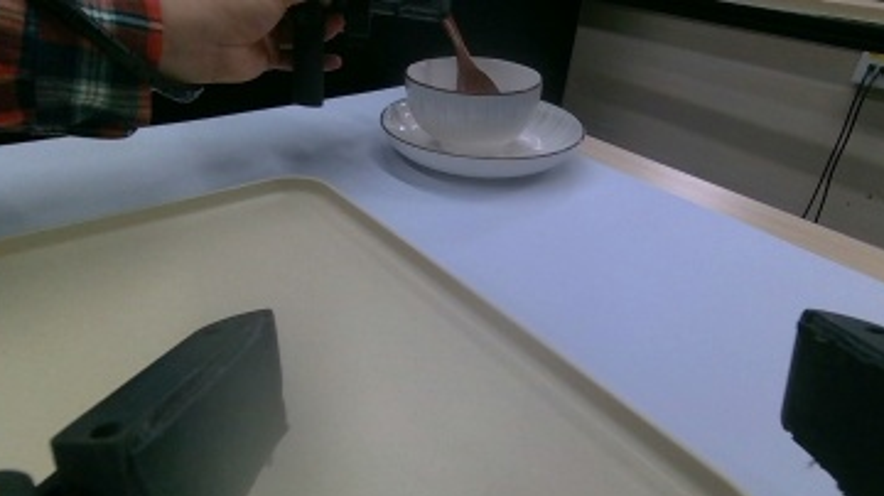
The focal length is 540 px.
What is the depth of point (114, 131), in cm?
34.6
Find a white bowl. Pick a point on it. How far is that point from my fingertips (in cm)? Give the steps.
Where the fingertips would meet: at (527, 325), depth ~ 11.2 cm
White bowl: at (465, 119), depth ~ 41.6 cm
Forward = object depth - fingertip depth = 41.6 - 11.2 = 30.4 cm
Right of the fingertips ~ -2.4 cm
Down from the fingertips ~ -14.3 cm
Distance = sqrt(forward**2 + right**2 + down**2) = sqrt(30.4**2 + (-2.4)**2 + (-14.3)**2) = 33.7 cm
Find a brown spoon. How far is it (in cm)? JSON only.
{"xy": [472, 79], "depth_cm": 47.8}
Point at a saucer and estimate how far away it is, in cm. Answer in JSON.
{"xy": [553, 133], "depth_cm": 47.8}
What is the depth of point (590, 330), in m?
0.290
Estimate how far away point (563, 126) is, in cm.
48.1
